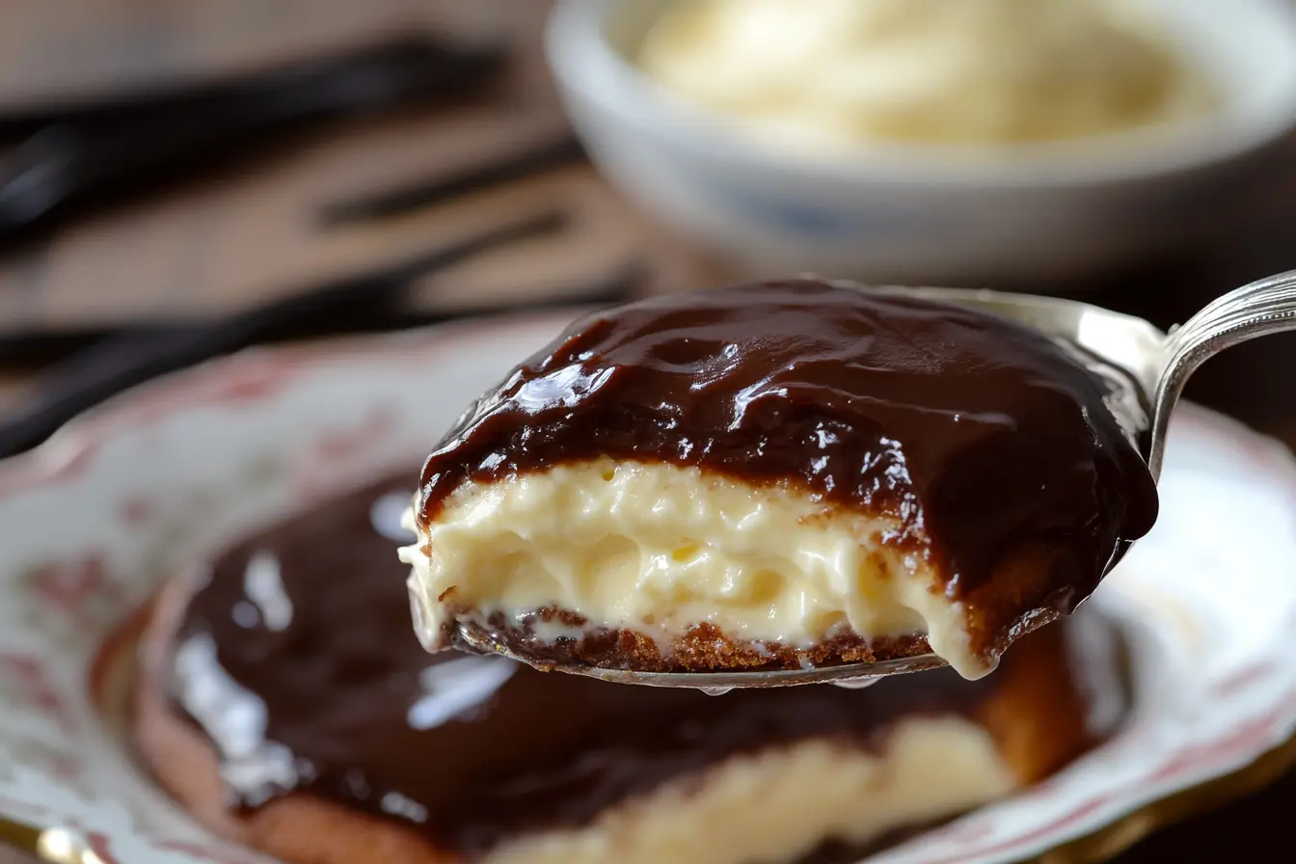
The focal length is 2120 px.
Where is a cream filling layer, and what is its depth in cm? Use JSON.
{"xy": [675, 562], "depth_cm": 17.6}
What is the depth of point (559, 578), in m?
0.179
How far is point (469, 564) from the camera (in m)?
0.179
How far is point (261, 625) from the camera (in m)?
0.212
